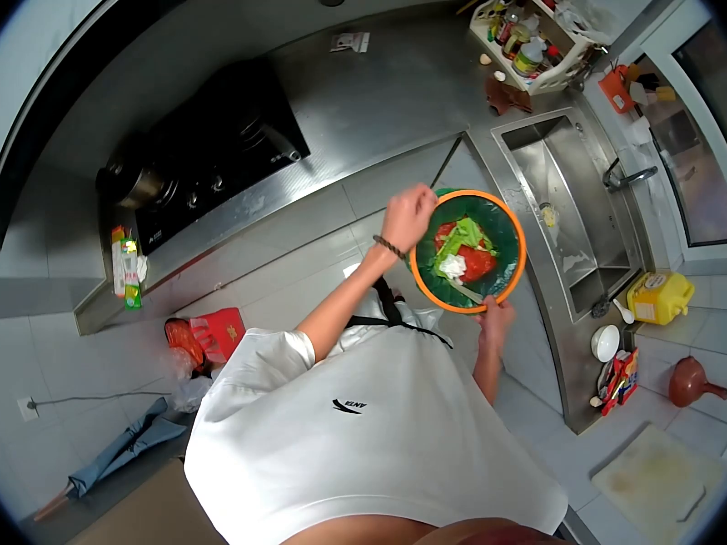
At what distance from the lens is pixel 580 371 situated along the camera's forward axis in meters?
0.689

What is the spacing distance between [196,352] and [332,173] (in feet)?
4.010

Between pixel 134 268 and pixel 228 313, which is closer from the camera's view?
pixel 134 268

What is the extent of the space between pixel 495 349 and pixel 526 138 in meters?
0.786

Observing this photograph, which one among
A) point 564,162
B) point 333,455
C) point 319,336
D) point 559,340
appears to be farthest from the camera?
point 564,162

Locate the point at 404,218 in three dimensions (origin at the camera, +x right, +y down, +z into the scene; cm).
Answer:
(6.5, -8.5, 43.6)

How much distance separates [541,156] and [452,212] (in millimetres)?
755

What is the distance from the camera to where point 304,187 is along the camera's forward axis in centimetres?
76.0

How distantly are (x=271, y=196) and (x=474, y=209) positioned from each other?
1.800 feet

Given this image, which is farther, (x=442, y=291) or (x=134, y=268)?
(x=134, y=268)

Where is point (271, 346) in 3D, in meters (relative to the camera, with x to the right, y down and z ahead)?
(-0.129, 0.104, 0.369)

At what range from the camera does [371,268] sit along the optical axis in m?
0.454

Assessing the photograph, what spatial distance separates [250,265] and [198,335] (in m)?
0.476

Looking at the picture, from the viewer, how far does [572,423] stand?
0.684 meters

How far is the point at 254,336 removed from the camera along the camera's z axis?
42.9 cm

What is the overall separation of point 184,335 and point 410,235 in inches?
55.88

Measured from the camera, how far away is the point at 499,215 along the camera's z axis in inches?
20.23

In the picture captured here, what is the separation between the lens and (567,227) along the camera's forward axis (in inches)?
35.01

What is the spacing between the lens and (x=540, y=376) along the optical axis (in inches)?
35.32

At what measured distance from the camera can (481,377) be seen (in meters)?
0.458

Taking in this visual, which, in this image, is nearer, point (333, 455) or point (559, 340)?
point (333, 455)

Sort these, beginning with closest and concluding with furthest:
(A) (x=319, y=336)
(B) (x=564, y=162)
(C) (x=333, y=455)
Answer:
1. (C) (x=333, y=455)
2. (A) (x=319, y=336)
3. (B) (x=564, y=162)

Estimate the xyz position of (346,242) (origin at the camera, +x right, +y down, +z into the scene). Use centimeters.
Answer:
(-9.2, -16.5, 154.1)
